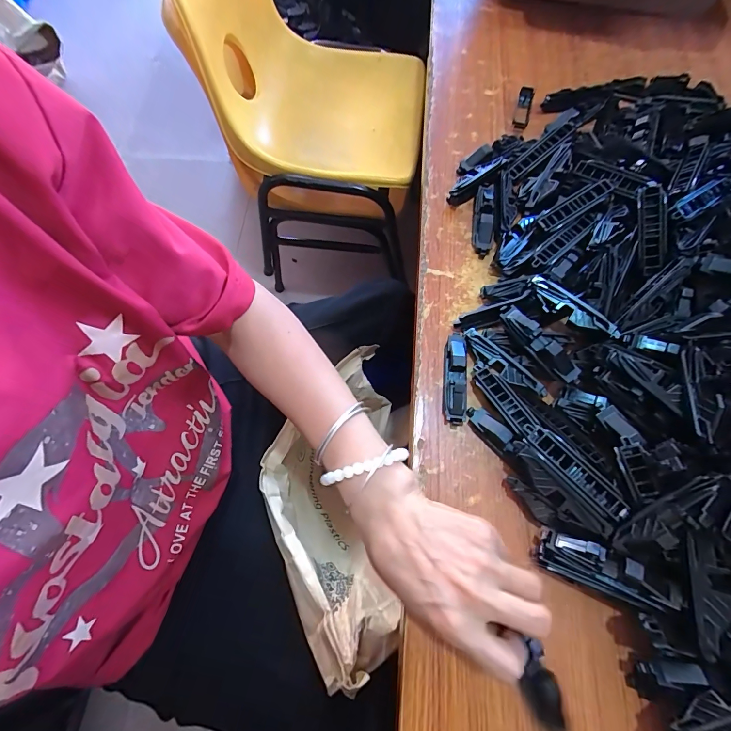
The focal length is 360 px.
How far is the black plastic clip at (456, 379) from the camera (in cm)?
31.0
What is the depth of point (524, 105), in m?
0.410
